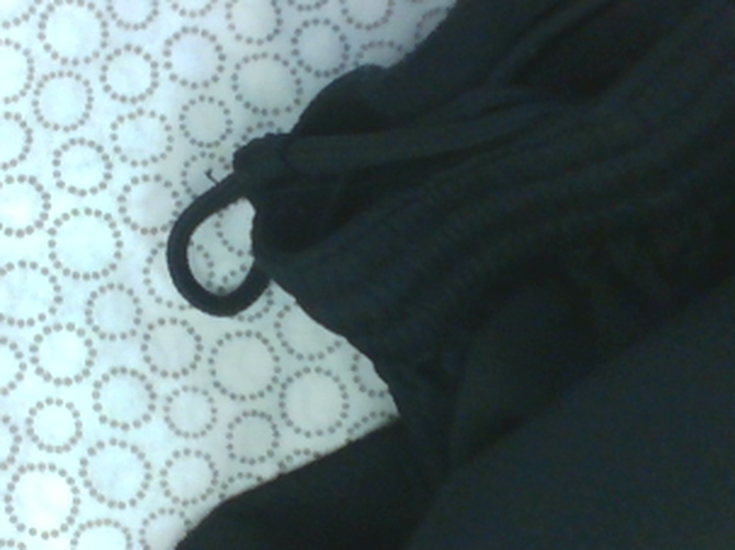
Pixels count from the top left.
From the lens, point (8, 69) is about 345 millimeters away.
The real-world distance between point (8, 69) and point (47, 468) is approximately 96 millimeters.
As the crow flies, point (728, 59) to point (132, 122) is 138 millimeters.
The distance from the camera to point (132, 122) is 355 millimeters.
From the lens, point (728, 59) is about 318 millimeters away.
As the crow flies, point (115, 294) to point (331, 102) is 71 millimeters.
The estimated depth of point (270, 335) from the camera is 360 millimeters.
